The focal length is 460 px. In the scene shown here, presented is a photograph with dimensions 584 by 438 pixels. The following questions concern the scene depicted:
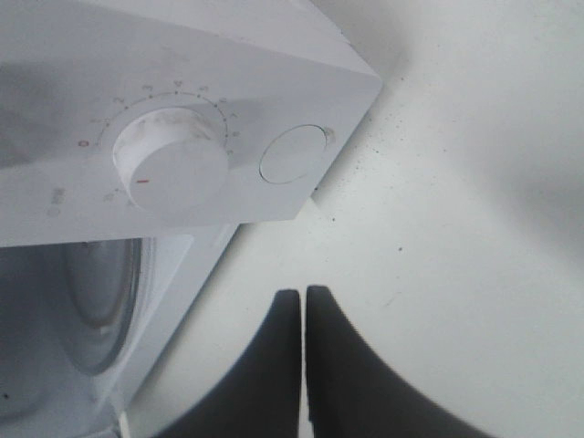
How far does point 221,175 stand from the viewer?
0.541 feet

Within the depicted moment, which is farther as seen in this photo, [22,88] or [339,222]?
[339,222]

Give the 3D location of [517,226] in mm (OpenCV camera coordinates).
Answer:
(87, 9, 177)

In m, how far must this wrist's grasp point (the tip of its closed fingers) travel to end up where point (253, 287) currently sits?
0.173

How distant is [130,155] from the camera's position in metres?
0.145

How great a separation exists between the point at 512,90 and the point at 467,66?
22mm

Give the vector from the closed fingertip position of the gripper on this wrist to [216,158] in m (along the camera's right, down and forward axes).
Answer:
(-0.026, -0.047, 0.037)

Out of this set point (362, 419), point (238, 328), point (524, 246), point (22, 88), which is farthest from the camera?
point (238, 328)

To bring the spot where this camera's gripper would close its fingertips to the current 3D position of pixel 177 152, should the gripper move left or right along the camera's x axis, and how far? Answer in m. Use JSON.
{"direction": "left", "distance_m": 0.037}

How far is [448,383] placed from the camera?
0.642ft

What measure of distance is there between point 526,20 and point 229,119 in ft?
0.390

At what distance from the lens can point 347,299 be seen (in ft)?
0.775

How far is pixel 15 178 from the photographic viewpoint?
0.468ft

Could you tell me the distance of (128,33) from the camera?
4.96 inches

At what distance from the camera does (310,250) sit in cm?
25.6

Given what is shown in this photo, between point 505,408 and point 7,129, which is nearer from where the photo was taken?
point 7,129

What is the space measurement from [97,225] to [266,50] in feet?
0.301

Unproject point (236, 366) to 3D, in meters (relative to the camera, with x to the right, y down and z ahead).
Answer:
(-0.010, 0.029, 0.080)

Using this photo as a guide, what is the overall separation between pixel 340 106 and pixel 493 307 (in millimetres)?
102

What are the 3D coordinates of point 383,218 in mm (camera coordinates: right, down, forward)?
(44, 8, 221)

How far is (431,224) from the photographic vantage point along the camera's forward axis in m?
0.203

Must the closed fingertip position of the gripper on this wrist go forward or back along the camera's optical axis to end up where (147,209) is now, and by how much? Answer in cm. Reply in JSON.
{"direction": "forward", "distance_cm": 4.0}

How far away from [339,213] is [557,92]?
0.112 m

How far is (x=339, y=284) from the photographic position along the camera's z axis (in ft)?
0.787

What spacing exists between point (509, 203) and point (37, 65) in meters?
0.166

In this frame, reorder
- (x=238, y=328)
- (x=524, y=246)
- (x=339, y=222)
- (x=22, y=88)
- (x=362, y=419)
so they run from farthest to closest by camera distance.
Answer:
(x=238, y=328), (x=339, y=222), (x=524, y=246), (x=22, y=88), (x=362, y=419)

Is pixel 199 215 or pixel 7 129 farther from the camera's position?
pixel 199 215
